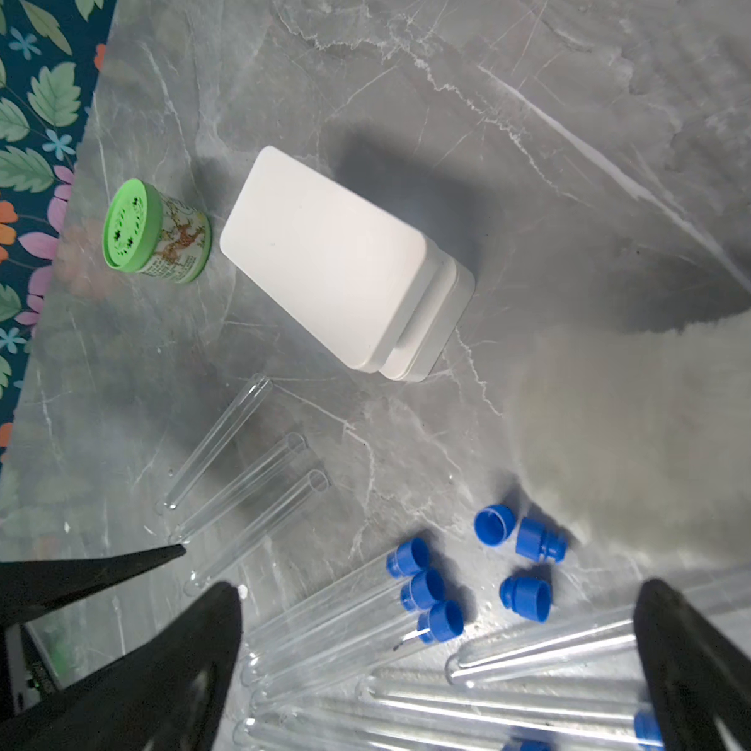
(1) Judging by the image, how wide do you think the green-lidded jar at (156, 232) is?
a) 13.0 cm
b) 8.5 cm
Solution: b
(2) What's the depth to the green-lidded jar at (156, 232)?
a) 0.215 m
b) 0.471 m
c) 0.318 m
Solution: c
